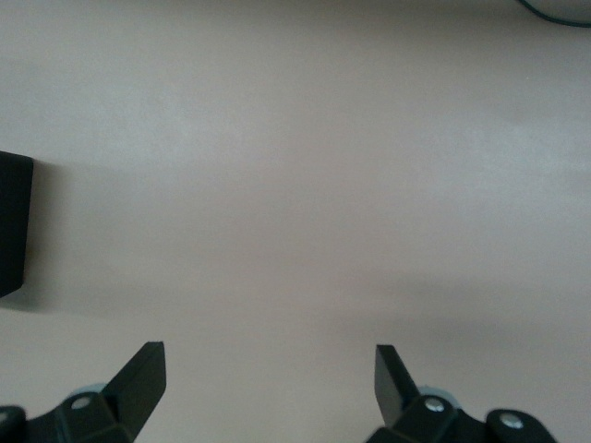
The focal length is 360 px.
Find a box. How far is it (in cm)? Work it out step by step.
Position in the image: (14, 222)
Edges: (17, 154), (17, 290)
Size in the image = 290 − 154 = 136 px
True size ≈ 22.0 cm
Depth = focal length × true size ÷ size in the image = 360 × 22.0 ÷ 136 = 58.2 cm
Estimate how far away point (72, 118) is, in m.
0.57
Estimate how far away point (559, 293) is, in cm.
58.6
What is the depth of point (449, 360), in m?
0.60
